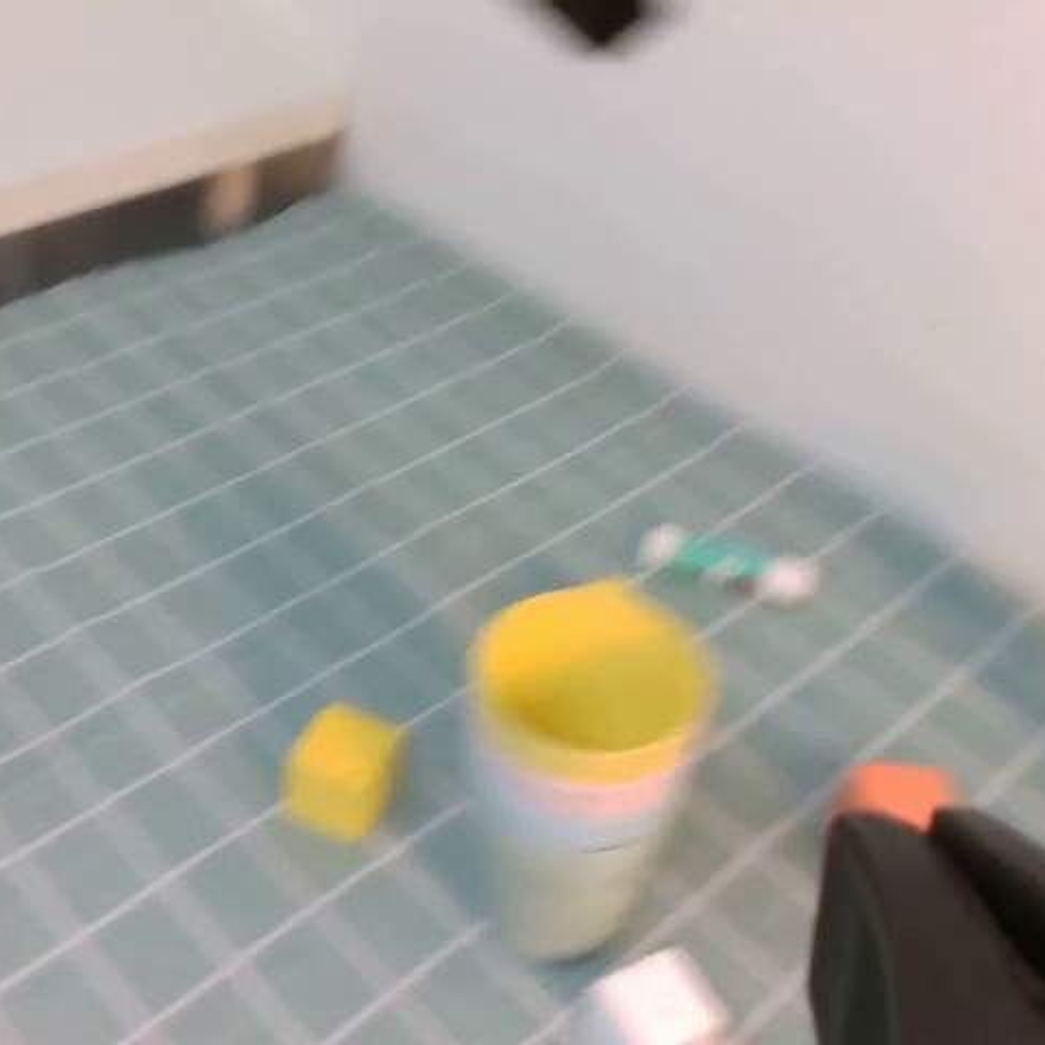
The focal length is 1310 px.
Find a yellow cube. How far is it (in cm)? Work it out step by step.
Location: (340, 767)
Endpoints: (314, 825), (369, 714)
Size in the image = sqrt((369 - 314)^2 + (825 - 714)^2) = 124 px
Physical size ≈ 5.3 cm
Depth = focal length * physical size / size in the image = 1310 * 5.3 / 124 = 56.0 cm
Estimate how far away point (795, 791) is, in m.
0.594
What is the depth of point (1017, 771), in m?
0.612
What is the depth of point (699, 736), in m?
0.612
